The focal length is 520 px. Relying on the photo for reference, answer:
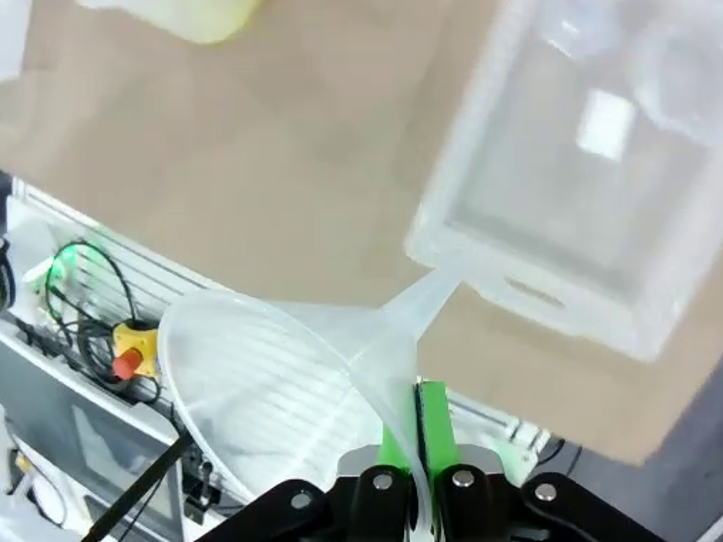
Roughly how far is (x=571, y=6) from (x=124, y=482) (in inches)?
43.37

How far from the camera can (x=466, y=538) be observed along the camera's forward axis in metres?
0.08

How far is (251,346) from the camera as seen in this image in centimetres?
15.9

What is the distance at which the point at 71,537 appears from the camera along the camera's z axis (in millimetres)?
975

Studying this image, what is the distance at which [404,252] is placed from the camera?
47.3cm

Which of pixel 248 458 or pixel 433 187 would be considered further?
pixel 433 187

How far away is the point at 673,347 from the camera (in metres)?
0.41

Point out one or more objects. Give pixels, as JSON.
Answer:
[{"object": "funnel", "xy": [293, 353]}]

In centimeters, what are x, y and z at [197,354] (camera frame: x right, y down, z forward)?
(-5.1, 2.6, 15.3)

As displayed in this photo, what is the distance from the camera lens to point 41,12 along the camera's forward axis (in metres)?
0.53

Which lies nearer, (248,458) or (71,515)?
(248,458)

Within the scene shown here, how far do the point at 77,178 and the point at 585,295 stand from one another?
0.61 m

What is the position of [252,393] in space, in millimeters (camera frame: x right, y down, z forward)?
(-36, 40, 163)

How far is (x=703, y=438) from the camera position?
1.29 meters

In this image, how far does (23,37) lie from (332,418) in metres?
0.70

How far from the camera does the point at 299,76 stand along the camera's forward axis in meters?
0.45

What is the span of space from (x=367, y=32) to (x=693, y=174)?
304mm

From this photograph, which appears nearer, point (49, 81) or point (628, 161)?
point (628, 161)
